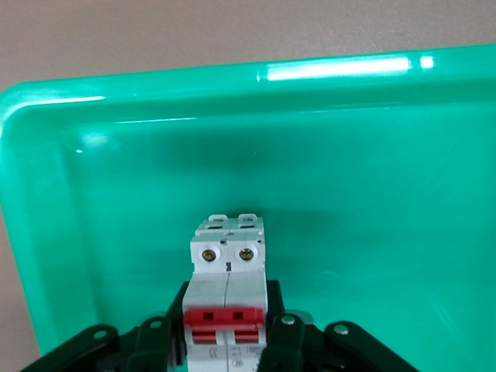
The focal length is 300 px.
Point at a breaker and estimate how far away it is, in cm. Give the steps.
Pixel: (227, 298)
Endpoints: (185, 292), (267, 292)
Span in pixels = 267 − 185 = 82 px
True span ≈ 3.5 cm
Distance from the camera = focal length × true span ÷ span in pixels = 300 × 3.5 ÷ 82 = 12.8 cm
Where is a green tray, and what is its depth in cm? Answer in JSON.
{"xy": [371, 177], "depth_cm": 17.4}
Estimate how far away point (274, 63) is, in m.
0.137
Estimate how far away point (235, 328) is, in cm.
11.9
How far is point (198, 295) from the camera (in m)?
0.125
